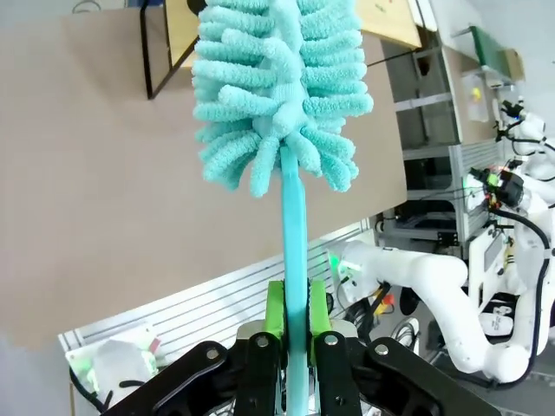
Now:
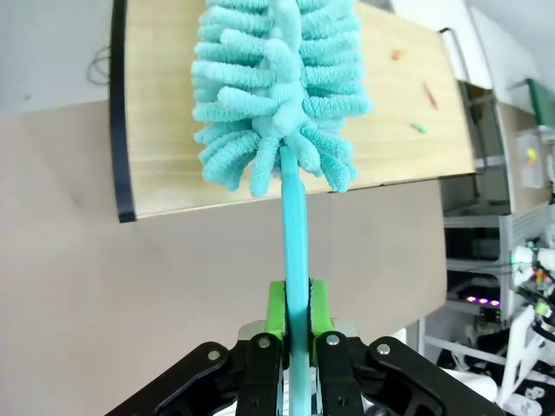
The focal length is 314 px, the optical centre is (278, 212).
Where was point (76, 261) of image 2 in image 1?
[100, 135]
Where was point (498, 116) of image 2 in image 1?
[443, 57]
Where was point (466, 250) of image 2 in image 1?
[420, 185]
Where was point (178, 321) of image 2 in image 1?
[189, 188]
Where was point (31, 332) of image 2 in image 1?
[49, 211]
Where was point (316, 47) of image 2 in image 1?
moved
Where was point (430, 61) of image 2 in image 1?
out of view
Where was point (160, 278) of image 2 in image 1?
[175, 149]
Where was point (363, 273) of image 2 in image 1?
hidden
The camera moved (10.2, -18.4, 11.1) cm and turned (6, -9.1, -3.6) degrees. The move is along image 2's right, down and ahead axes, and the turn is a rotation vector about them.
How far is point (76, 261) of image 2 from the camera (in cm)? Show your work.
Same point in image 1: (100, 135)
Lens distortion: too large to triangulate
Depth by eye ≈ 44.5 cm
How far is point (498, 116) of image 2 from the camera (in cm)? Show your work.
Same point in image 1: (443, 57)
Lens distortion: too large to triangulate
Depth by eye ≈ 128.4 cm
